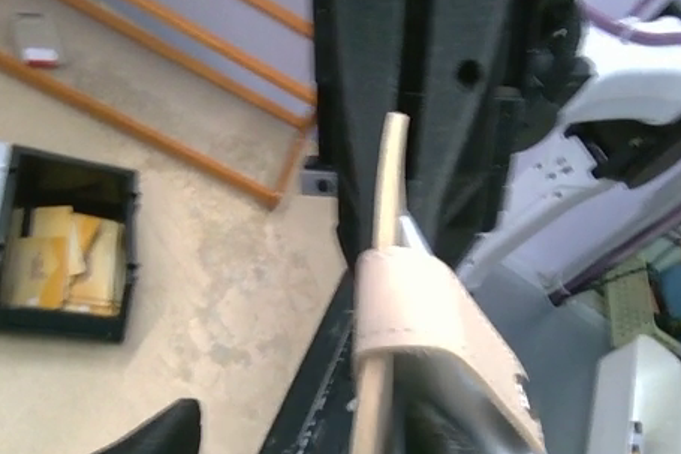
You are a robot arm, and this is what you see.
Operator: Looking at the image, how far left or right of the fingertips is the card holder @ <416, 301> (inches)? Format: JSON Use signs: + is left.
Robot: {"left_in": -0.9}
